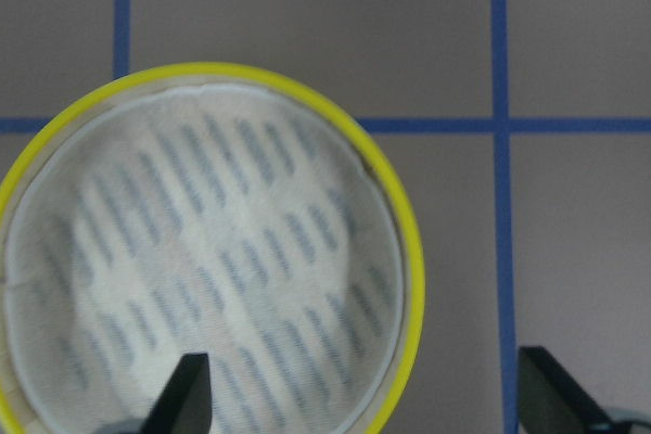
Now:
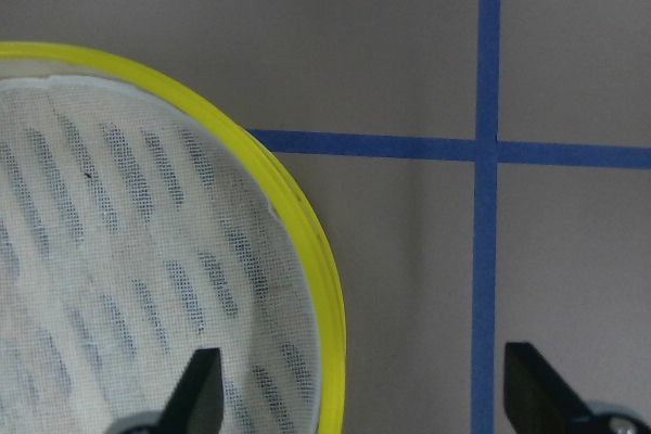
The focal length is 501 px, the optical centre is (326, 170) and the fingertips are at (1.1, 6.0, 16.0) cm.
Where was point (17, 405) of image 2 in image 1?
[187, 322]
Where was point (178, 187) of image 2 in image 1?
[291, 160]
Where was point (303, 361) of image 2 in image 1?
[385, 278]
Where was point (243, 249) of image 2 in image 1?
[339, 201]
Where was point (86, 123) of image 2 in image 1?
[224, 117]
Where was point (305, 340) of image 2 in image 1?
[386, 262]
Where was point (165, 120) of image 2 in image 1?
[281, 113]
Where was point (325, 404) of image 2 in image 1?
[410, 303]
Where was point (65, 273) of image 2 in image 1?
[215, 227]
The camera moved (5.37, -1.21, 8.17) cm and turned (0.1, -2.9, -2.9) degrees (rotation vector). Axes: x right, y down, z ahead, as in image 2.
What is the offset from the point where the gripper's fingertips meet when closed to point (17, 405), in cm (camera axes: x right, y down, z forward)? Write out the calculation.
Same point in image 1: (187, 322)
Lens distortion: small
Corrected for the turn = (187, 322) rotated by (-0.1, 2.9, 2.9) degrees = (206, 314)
Parallax in x = 206 - 17 = 189 px
Pixels from centre = 206 - 326 = -120 px
Depth = (focal length × move right - pixels from centre × move ahead) / parallax = (501 × 5.37 - (-120) × 8.17) / 189 = (2690.37 - (-980.4)) / 189 = 3670.77 / 189 = 19.4 cm
Right of the camera = (x - centre x) × depth / focal length = (17 - 326) × 19.4 / 501 = -12.0 cm
Down from the camera = (y - centre y) × depth / focal length = (405 - 170) × 19.4 / 501 = 9.1 cm
From the fingertips = (right, down, depth) - fingertips = (-12.0, 9.1, 19.4) - (1.1, 6.0, 16.0) = (-13.1, 3.1, 3.4) cm
Is that point where the fingertips would close? no
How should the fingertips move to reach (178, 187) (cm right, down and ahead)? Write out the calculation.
Same point in image 1: (291, 160)
Lens distortion: small
Corrected for the turn = (291, 160) rotated by (-0.1, 2.9, 2.9) degrees = (317, 160)
Parallax in x = 317 - 178 = 139 px
Pixels from centre = 317 - 326 = -9 px
Depth = (focal length × move right - pixels from centre × move ahead) / parallax = (501 × 5.37 - (-9) × 8.17) / 139 = (2690.37 - (-73.53)) / 139 = 2763.9 / 139 = 19.9 cm
Right of the camera = (x - centre x) × depth / focal length = (178 - 326) × 19.9 / 501 = -5.9 cm
Down from the camera = (y - centre y) × depth / focal length = (187 - 170) × 19.9 / 501 = 0.7 cm
From the fingertips = (right, down, depth) - fingertips = (-5.9, 0.7, 19.9) - (1.1, 6.0, 16.0) = (-7.0, -5.3, 3.9) cm
Is that point where the fingertips would close? no
